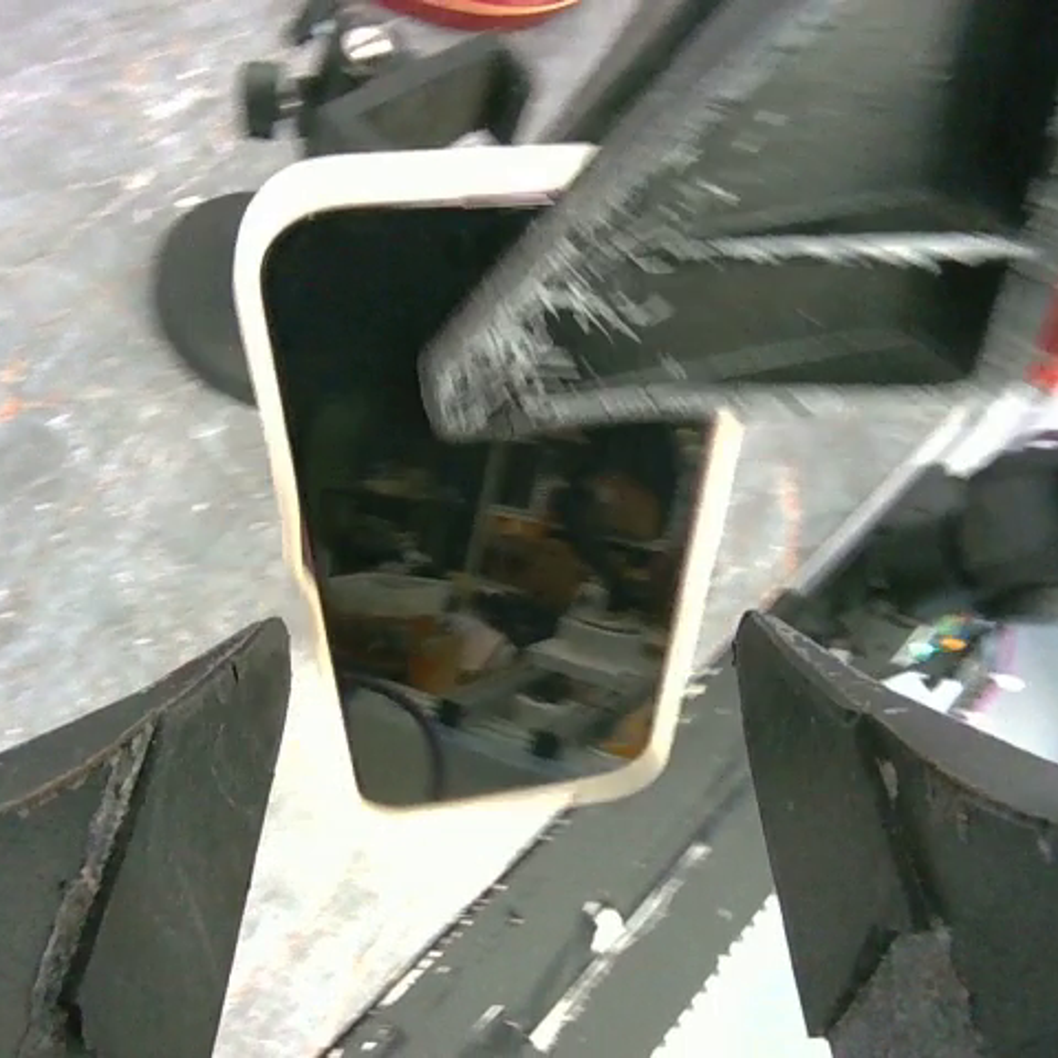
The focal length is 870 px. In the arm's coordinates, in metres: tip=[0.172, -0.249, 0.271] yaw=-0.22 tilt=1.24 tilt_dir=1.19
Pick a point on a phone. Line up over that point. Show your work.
Phone: at (468, 574)
Where the gripper would land: (462, 664)
Gap right in the image ≈ -0.004 m
Gap up in the image ≈ 0.014 m
Image right, in the arm's axes = (cos(yaw), sin(yaw)) = (cos(-0.22), sin(-0.22)) = (0.976, -0.218)
Image up, in the arm's axes = (-sin(yaw), cos(yaw)) = (0.218, 0.976)
Move = gap right × image right + gap up × image up = -0.004 × (0.976, -0.218) + 0.014 × (0.218, 0.976) = (-0.001, 0.015) m
Target = tip + move = (0.172, -0.249) + (-0.001, 0.015) = (0.171, -0.234) m
Distance to move = √((-0.001)² + 0.015²) = 0.015 m
Lined up before moving (within 0.02 m)? 0.015 < 0.02, so yes
